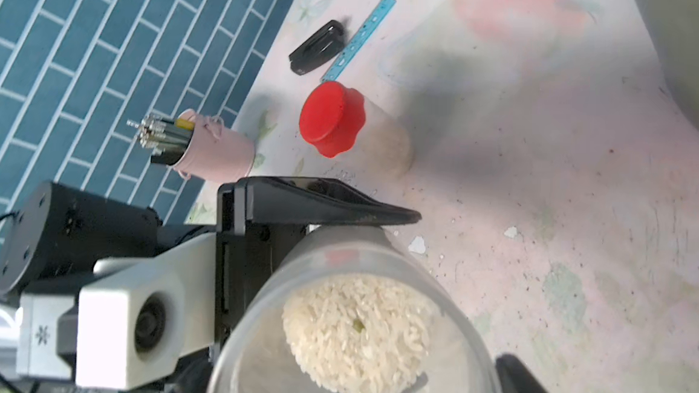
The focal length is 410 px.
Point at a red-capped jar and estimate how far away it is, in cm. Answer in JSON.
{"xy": [352, 133], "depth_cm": 40.8}
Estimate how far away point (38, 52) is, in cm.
62.9
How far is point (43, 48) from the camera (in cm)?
63.1
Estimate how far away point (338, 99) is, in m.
0.401
